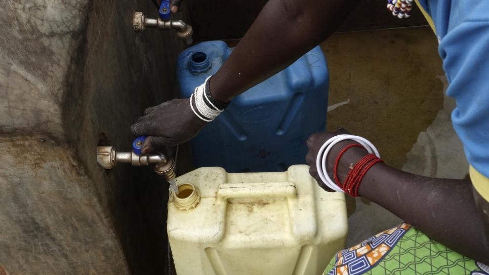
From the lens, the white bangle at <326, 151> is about 36.5 inches away.
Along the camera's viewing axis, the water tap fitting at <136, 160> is 38.2 inches out.
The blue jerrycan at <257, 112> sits 45.7 inches from the camera.
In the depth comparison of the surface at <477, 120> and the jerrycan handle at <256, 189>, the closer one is the surface at <477, 120>.
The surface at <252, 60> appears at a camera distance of 35.9 inches.
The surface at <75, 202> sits 37.4 inches from the camera.
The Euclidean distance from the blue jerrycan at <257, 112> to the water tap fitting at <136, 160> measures 10.8 inches.
